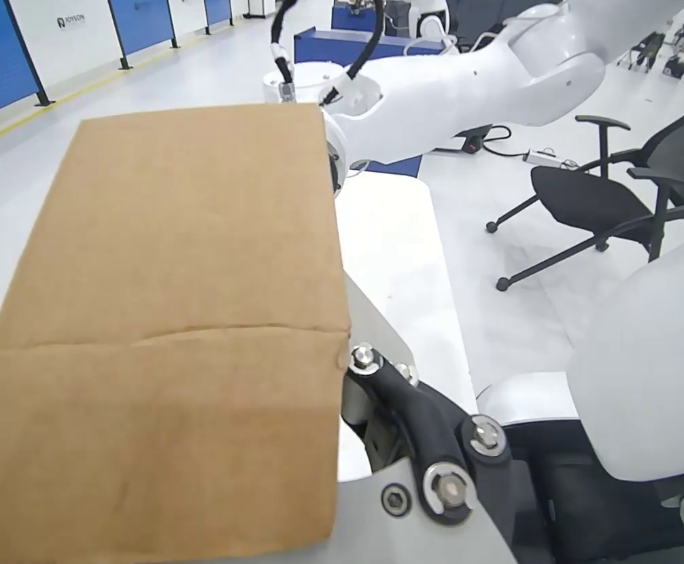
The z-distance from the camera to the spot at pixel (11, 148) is 2.05 m.
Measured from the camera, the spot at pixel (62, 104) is 2.68 m away.
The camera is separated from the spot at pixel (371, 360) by 0.09 m.
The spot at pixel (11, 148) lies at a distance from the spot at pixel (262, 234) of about 3.21 m.
